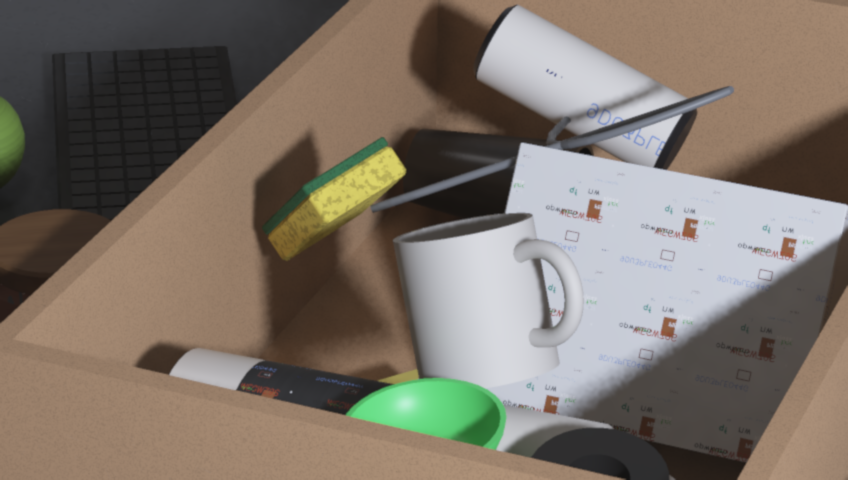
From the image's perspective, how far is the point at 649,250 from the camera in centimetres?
161.1

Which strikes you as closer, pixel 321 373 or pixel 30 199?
pixel 321 373

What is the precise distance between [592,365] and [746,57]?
322 millimetres

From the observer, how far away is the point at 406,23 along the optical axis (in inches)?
73.54

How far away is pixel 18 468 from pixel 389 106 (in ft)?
1.651

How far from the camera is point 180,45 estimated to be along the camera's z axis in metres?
2.146

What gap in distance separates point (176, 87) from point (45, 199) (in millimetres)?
164

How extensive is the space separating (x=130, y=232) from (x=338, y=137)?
287 millimetres

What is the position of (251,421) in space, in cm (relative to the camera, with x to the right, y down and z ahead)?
(-8.4, 8.8, 137.4)

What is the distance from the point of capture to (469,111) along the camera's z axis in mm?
1946

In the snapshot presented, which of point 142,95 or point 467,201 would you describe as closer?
point 467,201

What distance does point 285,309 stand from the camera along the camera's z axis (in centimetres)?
176.5

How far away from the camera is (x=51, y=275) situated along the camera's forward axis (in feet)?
5.096

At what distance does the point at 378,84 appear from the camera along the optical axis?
6.041 ft

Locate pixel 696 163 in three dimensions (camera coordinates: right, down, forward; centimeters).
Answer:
(18.2, -5.1, 189.5)

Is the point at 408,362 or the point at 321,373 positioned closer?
the point at 321,373

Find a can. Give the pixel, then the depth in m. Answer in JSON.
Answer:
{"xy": [579, 86], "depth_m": 1.726}

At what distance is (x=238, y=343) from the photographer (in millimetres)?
1704

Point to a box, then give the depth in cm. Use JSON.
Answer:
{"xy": [678, 297], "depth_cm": 160.2}
